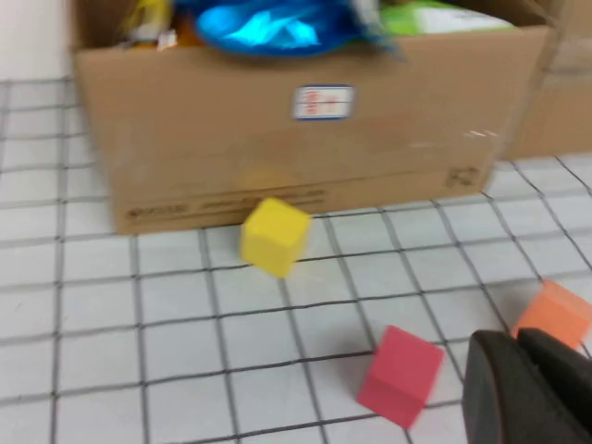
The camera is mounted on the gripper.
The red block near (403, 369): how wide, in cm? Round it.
3 centimeters
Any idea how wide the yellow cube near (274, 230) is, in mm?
45 millimeters
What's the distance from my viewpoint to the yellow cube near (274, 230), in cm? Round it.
38 centimeters
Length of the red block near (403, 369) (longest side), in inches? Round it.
2 inches
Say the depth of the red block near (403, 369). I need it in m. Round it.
0.32 meters
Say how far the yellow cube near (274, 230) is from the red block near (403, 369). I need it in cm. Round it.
13 centimeters
